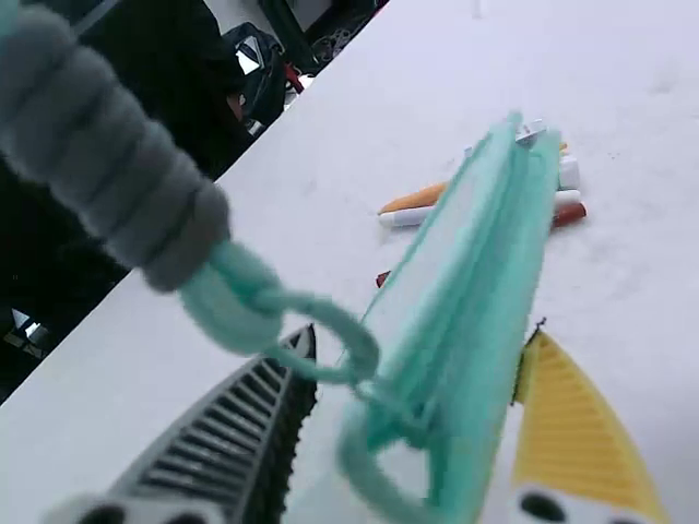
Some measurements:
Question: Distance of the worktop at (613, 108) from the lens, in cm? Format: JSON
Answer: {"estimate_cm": 34.4}

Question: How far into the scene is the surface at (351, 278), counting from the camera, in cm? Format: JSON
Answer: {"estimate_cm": 36.6}

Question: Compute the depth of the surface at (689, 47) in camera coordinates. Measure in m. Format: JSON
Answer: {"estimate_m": 0.345}

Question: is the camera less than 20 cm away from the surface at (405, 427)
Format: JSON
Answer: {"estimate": true}

